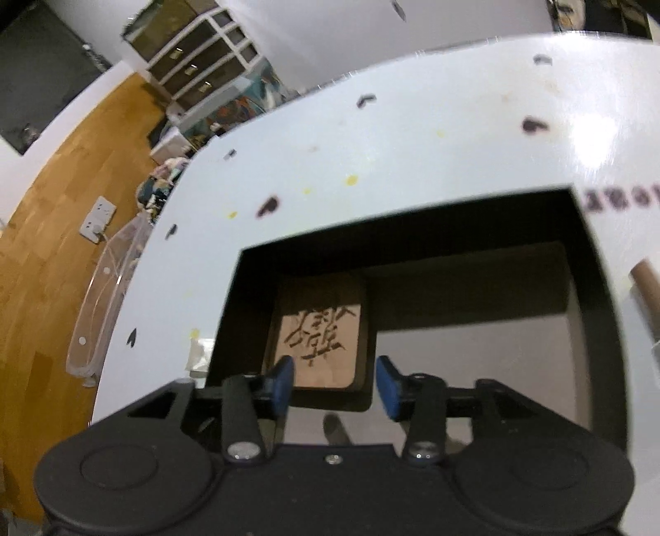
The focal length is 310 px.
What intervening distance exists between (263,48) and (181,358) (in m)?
1.228

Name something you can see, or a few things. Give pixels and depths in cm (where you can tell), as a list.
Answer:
- brown cylinder [647, 285]
- black box [597, 313]: 9.9 cm
- clear bin [99, 313]
- carved wooden block [320, 343]: 19.1 cm

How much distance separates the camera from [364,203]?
26.6cm

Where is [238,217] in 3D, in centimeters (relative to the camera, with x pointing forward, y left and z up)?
(35.7, 12.0, 8.3)

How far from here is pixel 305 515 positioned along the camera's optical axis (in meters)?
0.039

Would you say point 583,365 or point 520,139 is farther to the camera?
point 520,139

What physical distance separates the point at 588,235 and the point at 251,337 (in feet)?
0.650

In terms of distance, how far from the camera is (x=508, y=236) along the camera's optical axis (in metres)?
0.151

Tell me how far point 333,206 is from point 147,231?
0.521 meters

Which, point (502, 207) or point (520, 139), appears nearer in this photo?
point (502, 207)

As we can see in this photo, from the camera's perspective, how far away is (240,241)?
33.0 cm

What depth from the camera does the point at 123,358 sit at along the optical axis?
1.159 ft

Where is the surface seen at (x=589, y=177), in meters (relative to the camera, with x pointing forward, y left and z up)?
(0.170, -0.200, 0.086)

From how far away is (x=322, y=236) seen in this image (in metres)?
0.173

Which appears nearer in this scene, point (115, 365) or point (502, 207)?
point (502, 207)

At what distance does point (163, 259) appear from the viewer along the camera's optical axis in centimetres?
41.7

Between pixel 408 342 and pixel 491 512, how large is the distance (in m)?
0.152

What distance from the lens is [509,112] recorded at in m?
0.238
